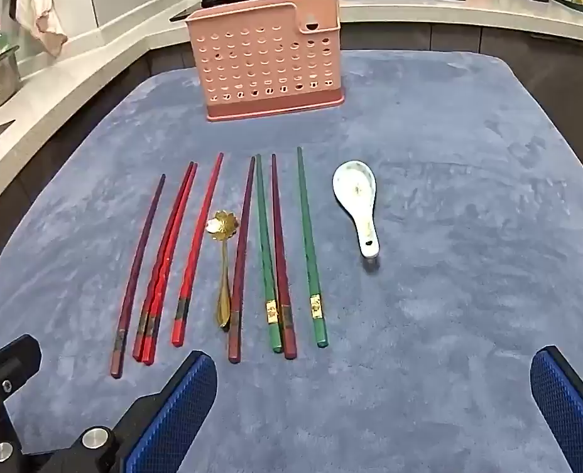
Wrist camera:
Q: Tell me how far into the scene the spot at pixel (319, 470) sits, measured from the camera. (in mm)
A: 191 mm
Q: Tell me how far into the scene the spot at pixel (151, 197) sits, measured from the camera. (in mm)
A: 406 mm
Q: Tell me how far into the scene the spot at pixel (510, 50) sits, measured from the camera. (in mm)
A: 738 mm
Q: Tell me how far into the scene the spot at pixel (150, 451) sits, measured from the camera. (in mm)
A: 73 mm
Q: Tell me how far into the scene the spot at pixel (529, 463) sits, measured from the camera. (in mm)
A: 162 mm
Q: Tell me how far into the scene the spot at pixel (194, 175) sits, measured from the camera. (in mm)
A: 417 mm
